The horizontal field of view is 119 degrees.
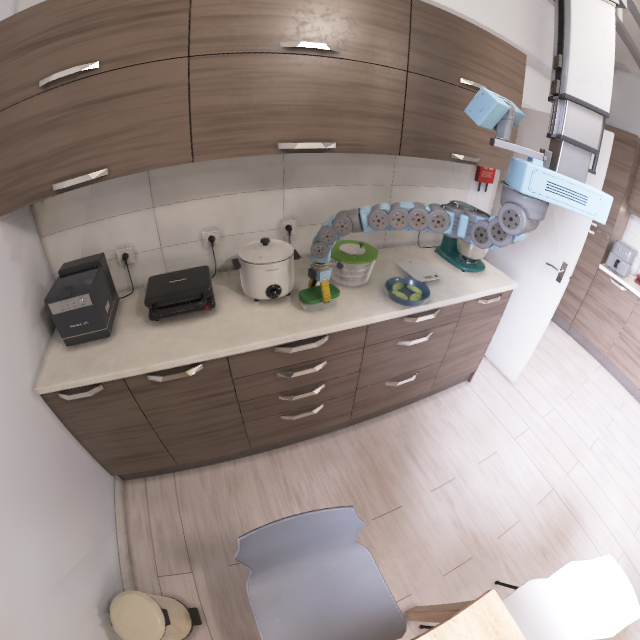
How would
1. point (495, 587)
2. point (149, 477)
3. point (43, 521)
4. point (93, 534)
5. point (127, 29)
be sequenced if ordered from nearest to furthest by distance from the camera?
1. point (127, 29)
2. point (43, 521)
3. point (93, 534)
4. point (495, 587)
5. point (149, 477)

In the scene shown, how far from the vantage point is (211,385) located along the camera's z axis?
46.49 inches

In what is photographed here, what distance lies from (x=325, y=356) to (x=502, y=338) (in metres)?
1.686

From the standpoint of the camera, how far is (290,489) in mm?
1506

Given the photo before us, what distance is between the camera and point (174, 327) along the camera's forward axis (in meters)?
1.159

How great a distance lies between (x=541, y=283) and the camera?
1753mm

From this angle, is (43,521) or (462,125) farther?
(462,125)

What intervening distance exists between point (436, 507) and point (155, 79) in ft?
7.476

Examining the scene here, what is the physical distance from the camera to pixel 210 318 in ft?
3.986

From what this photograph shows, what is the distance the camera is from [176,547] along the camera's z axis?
3.800 feet

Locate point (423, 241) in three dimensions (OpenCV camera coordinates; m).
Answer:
(0.683, -0.518, 1.916)

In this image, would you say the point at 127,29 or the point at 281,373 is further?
the point at 281,373

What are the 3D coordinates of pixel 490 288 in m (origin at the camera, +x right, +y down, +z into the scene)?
(0.941, -0.174, 1.520)

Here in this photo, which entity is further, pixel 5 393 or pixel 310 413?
pixel 310 413

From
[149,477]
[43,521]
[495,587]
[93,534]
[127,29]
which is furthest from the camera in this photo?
[149,477]

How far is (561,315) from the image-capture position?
8.892 ft

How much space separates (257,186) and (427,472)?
180.3cm

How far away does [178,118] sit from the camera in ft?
2.596

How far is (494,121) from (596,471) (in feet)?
7.828

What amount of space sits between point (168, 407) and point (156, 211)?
2.864ft

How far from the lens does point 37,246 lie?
3.234 ft

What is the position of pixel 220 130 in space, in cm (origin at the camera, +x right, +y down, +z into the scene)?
(-33.8, -64.3, 87.3)

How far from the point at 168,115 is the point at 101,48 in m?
0.369
